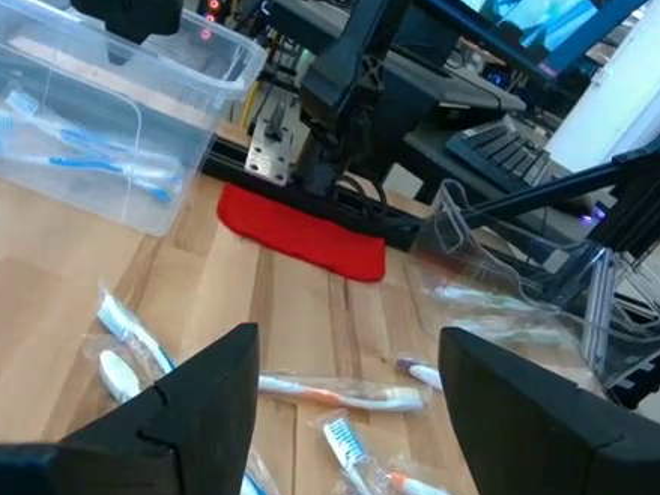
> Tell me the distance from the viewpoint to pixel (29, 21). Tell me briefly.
That's 306 millimetres.
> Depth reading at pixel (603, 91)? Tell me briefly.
3852 millimetres.
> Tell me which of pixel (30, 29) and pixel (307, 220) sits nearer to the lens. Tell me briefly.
Pixel (30, 29) is closer to the camera.
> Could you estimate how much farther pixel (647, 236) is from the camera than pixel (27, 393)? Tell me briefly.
Around 338 millimetres deeper.
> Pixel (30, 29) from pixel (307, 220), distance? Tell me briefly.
The distance is about 312 millimetres.
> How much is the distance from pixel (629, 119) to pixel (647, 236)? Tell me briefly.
I get 3753 millimetres.
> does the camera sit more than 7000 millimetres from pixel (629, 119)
No
